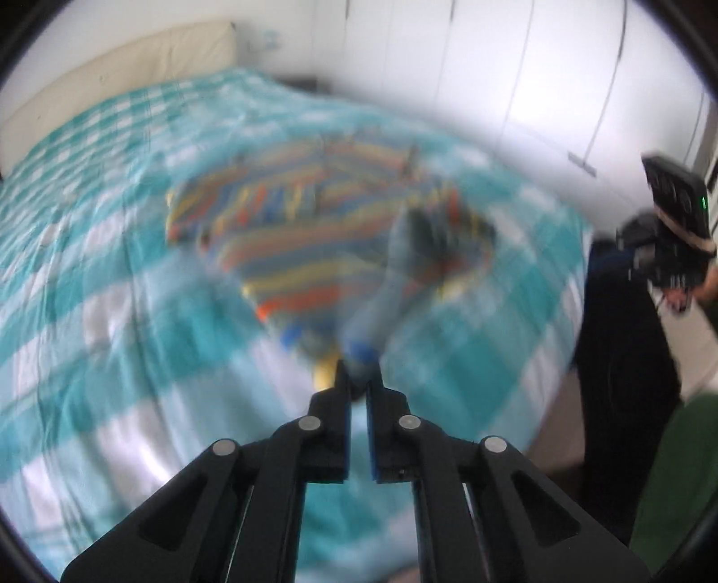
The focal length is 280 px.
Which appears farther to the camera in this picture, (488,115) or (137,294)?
(488,115)

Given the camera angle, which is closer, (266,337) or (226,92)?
(266,337)

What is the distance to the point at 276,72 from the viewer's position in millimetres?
1405

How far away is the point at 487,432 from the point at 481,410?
19 mm

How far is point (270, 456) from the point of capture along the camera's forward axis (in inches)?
2.51

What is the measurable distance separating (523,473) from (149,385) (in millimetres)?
253

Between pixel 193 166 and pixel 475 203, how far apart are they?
47.7 centimetres

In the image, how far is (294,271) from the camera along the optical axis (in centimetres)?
25.6

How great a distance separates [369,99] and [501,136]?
0.86 m

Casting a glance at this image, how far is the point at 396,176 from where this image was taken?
1.283 feet

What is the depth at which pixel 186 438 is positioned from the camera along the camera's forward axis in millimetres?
158

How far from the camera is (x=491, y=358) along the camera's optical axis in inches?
8.67

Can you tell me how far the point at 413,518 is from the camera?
0.458ft

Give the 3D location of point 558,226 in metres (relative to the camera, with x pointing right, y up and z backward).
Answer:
(0.346, 0.120, -0.367)

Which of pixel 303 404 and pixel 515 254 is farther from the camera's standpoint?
pixel 515 254

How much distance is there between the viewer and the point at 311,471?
0.222 feet

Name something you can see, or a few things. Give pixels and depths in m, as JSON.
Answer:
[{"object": "sweater", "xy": [315, 233], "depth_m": 0.292}]

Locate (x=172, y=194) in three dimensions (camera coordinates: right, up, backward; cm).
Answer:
(-28.0, 15.7, -33.9)
